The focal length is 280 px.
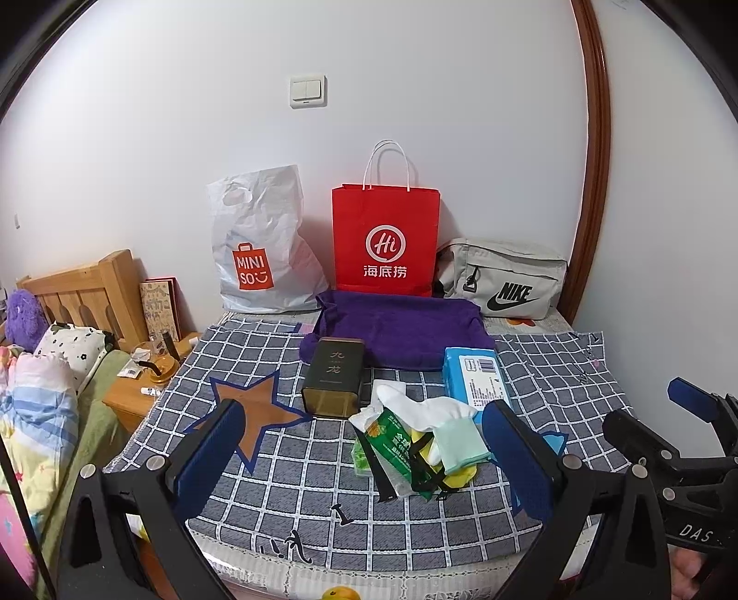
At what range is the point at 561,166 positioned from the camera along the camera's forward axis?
574mm

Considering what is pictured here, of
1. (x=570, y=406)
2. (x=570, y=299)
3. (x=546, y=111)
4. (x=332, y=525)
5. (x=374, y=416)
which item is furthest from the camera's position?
(x=570, y=299)

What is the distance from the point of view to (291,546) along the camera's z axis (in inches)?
9.10

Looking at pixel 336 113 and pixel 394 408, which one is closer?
pixel 394 408

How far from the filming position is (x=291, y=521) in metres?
0.263

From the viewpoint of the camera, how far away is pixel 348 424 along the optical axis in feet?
1.297

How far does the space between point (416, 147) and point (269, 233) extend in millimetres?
409

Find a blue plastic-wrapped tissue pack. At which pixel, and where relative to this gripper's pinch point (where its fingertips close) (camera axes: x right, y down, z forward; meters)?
[474,376], offset (0.166, 0.049, 0.269)

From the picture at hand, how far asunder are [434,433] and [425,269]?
1.372 ft

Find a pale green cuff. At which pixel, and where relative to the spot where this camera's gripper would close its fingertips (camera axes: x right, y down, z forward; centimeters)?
(461, 444), offset (11.3, 10.9, 16.6)

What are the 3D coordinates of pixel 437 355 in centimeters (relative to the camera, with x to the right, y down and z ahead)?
(12.5, 5.9, 47.9)

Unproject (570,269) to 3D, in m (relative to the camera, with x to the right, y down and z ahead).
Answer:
(0.659, -0.165, 0.723)

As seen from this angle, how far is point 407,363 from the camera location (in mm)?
488

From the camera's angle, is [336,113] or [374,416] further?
[336,113]

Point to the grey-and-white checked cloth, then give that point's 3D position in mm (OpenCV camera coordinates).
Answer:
(285, 480), at (-101, 202, 310)

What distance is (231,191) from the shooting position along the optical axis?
0.468 metres

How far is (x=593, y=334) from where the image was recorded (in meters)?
0.573

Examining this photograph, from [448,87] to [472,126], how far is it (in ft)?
0.395

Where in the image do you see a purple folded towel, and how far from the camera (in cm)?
[401, 329], 59.3 cm

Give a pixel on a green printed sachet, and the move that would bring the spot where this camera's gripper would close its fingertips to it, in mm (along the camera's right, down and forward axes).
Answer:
[390, 445], offset (30, 110, 176)

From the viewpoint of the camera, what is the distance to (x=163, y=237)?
0.709m

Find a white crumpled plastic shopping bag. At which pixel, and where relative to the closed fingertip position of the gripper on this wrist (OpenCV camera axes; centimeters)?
(257, 245), offset (-21.2, -18.4, 39.0)

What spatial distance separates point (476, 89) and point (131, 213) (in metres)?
1.092
